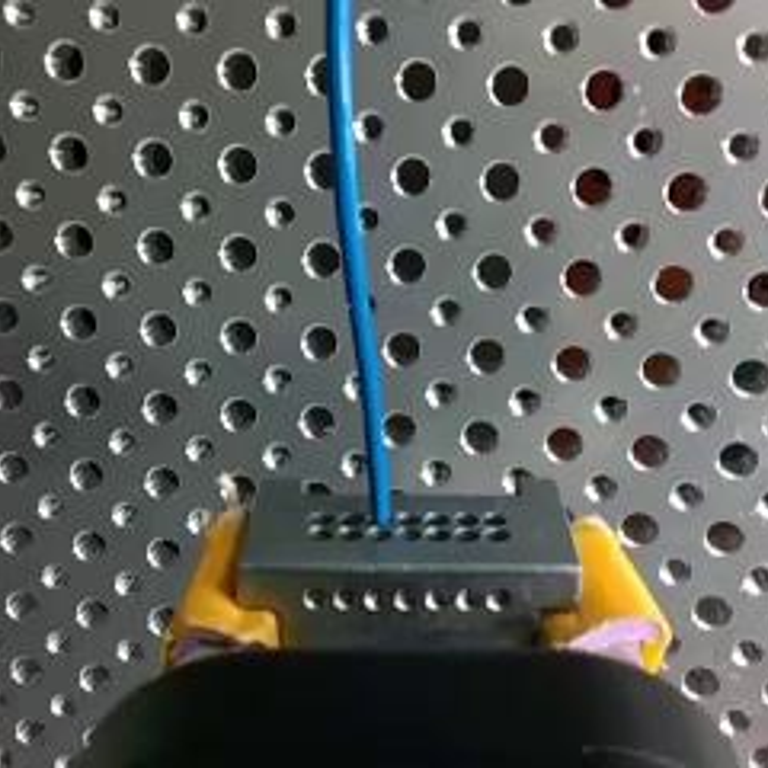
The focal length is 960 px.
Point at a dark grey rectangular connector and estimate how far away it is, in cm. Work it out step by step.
Pixel: (443, 580)
Endpoints: (241, 563), (577, 563)
Size in the image = 577 − 241 = 336 px
True size ≈ 4.0 cm
Depth = focal length × true size / size in the image = 960 × 4.0 / 336 = 11.4 cm
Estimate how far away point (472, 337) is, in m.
0.226
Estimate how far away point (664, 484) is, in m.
0.231
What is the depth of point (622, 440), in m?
0.229
